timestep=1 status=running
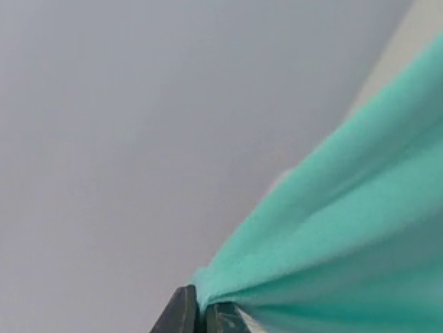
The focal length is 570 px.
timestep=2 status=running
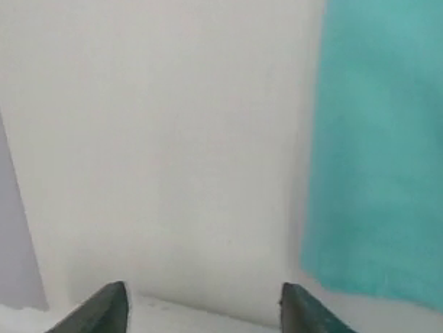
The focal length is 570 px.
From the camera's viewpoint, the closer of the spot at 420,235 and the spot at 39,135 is the spot at 420,235.
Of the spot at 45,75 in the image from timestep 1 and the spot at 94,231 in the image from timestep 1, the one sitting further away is the spot at 94,231 in the image from timestep 1.
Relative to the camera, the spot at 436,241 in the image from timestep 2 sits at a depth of 258 millimetres.
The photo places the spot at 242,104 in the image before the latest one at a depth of 661 millimetres.
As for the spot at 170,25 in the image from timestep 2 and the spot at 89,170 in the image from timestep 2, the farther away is the spot at 89,170 in the image from timestep 2.
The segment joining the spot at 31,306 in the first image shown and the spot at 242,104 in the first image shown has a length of 334 millimetres.
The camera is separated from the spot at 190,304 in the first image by 123 millimetres.
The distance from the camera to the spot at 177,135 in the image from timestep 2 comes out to 322 millimetres.
